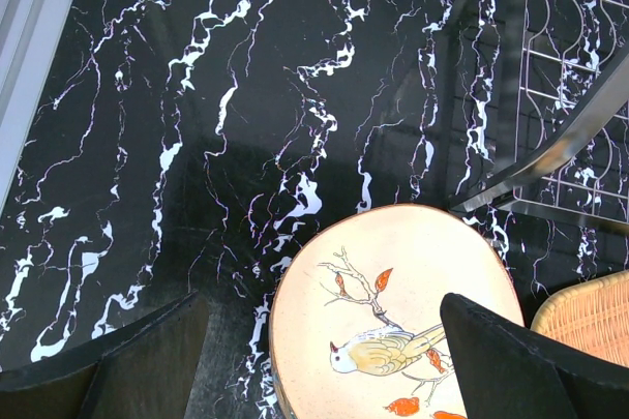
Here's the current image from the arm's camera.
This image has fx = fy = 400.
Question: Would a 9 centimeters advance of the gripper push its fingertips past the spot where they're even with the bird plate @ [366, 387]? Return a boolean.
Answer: true

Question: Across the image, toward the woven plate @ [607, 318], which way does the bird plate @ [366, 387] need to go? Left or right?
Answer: right

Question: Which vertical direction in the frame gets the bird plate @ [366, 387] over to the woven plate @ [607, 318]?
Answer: up

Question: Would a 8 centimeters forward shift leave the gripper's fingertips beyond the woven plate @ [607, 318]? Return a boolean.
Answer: false

